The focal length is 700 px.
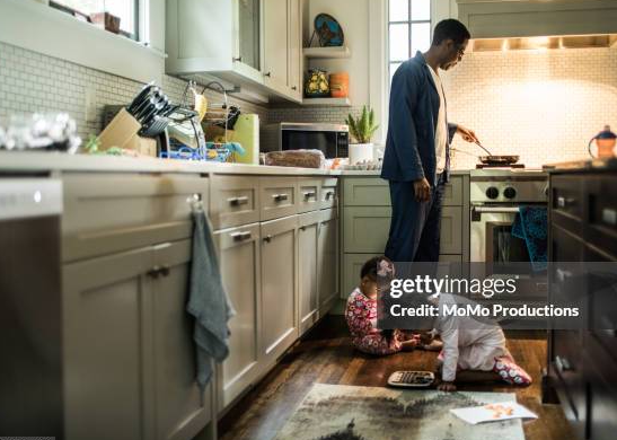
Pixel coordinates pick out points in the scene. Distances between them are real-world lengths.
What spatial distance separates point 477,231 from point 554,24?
4.59 feet

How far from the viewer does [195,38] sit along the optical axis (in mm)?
3489

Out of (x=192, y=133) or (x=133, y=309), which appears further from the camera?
(x=192, y=133)

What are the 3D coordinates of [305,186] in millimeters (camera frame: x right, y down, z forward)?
(-17, -170, 3546)

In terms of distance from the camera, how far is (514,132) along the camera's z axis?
4.78m

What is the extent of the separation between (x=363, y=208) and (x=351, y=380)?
5.04 ft

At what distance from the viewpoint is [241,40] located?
3.66 meters

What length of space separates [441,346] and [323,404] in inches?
42.7

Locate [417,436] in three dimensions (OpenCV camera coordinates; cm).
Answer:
(37, 74, 239)

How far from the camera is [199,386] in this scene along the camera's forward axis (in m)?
2.11

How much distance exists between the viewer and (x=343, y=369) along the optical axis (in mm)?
3269

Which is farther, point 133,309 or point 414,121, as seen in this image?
point 414,121

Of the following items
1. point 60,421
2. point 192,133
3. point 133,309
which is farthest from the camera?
point 192,133

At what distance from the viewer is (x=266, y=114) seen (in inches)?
200

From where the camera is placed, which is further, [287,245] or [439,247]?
[439,247]

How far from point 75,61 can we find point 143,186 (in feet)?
3.70

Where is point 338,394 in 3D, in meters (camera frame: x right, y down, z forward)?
(0.13, 0.72, 2.87)

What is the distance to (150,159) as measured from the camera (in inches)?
70.3

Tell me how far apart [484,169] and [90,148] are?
2.71 meters

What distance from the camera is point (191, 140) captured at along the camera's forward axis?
9.54 feet

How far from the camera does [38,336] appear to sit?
1.31 meters

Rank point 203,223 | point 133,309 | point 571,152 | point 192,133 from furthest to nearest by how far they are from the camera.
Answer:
point 571,152
point 192,133
point 203,223
point 133,309

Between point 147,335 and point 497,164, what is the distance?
315cm
